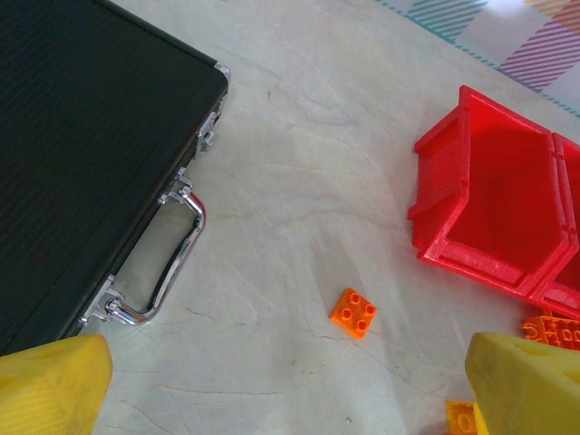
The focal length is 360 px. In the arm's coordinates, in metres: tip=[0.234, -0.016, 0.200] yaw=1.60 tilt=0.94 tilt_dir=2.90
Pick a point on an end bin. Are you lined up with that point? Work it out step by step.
End bin: at (495, 213)
Going straight down, the gripper lands at: (195, 374)
Error right in the picture ≈ 0.314 m
Error up in the picture ≈ 0.168 m
Picture right, in the arm's axes = (cos(yaw), sin(yaw)) = (cos(1.60), sin(1.60)) = (-0.029, 1.000)
Picture up, in the arm's axes = (-sin(yaw), cos(yaw)) = (-1.000, -0.029)
Move = error right × picture right + error up × picture up = 0.314 × (-0.029, 1.000) + 0.168 × (-1.000, -0.029) = (-0.177, 0.309) m
Goal = tip + move = (0.234, -0.016) + (-0.177, 0.309) = (0.057, 0.293) m
Distance to move = √((-0.177)² + 0.309²) = 0.356 m
Lined up (within 0.02 m)? 0.356 ≥ 0.02, so no
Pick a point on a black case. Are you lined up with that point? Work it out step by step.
Black case: at (82, 154)
Going straight down, the gripper lands at: (195, 374)
Error right in the picture ≈ -0.090 m
Error up in the picture ≈ 0.125 m
Picture right, in the arm's axes = (cos(yaw), sin(yaw)) = (cos(1.60), sin(1.60)) = (-0.029, 1.000)
Picture up, in the arm's axes = (-sin(yaw), cos(yaw)) = (-1.000, -0.029)
Move = error right × picture right + error up × picture up = -0.090 × (-0.029, 1.000) + 0.125 × (-1.000, -0.029) = (-0.122, -0.094) m
Goal = tip + move = (0.234, -0.016) + (-0.122, -0.094) = (0.112, -0.110) m
Distance to move = √((-0.122)² + (-0.094)²) = 0.154 m
Lined up (within 0.02 m)? 0.154 ≥ 0.02, so no
